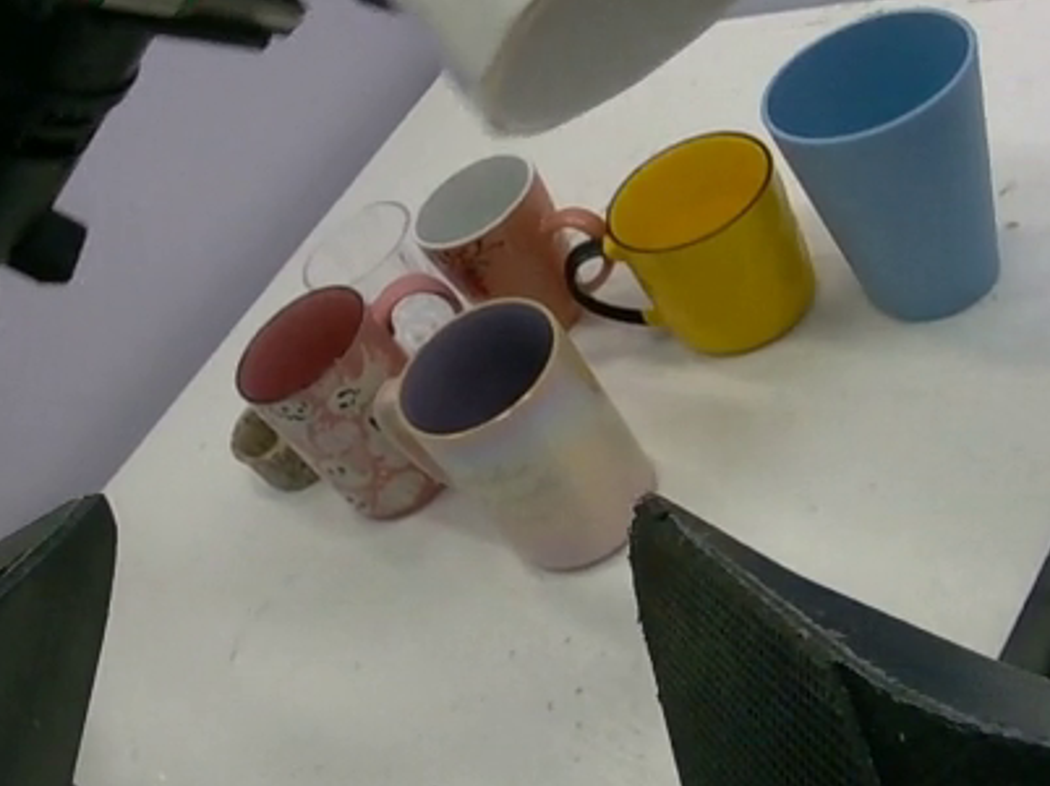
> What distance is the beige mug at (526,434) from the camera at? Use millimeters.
449 mm
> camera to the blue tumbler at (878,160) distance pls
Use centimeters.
42.2 cm
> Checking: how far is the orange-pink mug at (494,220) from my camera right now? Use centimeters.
57.0 cm
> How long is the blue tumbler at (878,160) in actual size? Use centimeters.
14.1 cm
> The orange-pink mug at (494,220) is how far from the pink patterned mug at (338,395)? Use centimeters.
13.1 cm
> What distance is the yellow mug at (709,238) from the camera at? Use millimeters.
492 mm
